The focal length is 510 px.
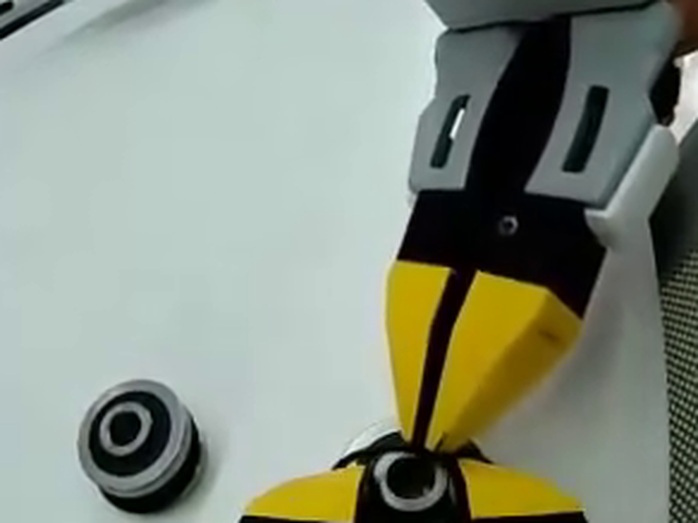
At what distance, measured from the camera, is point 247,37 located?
1.513 feet

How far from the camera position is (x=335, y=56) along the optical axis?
386 mm

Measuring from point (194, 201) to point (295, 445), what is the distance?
0.153m

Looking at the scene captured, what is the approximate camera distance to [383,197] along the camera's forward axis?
9.49 inches

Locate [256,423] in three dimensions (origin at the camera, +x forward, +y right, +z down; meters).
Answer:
(0.162, -0.032, 0.054)

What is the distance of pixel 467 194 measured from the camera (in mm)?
133

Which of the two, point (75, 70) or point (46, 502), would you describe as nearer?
point (46, 502)

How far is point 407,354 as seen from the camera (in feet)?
0.418

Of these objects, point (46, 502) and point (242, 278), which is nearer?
point (46, 502)

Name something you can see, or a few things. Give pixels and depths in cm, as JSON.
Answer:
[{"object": "small wheel", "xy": [407, 483], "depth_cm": 12.6}]

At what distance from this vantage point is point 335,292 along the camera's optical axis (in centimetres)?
20.1

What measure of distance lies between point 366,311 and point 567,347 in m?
0.090

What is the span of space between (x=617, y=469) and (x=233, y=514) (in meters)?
0.118

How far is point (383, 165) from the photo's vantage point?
26.1 centimetres

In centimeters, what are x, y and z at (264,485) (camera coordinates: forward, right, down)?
(14.6, -2.8, 7.0)

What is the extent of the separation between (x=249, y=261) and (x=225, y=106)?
0.558ft

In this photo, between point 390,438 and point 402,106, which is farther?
point 402,106

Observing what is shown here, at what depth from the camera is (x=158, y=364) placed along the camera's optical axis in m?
0.186
